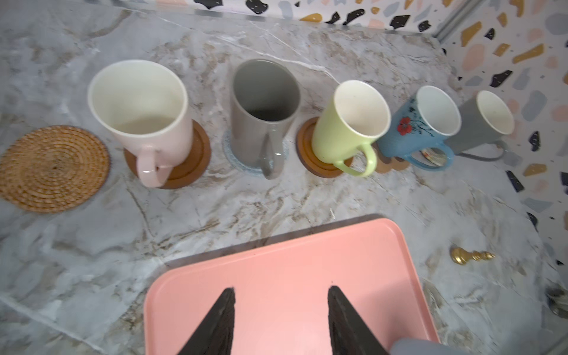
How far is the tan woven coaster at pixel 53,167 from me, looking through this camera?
Around 245 mm
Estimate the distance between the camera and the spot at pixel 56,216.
Around 236 mm
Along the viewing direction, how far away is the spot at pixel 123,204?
Around 257 mm
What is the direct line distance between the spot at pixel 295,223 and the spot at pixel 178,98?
Around 217 mm
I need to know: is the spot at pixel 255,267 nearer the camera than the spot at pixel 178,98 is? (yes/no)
No
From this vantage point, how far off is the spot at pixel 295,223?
Around 308 mm
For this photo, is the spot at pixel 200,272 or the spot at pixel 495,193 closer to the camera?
The spot at pixel 200,272
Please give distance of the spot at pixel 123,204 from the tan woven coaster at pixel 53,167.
Around 90 mm
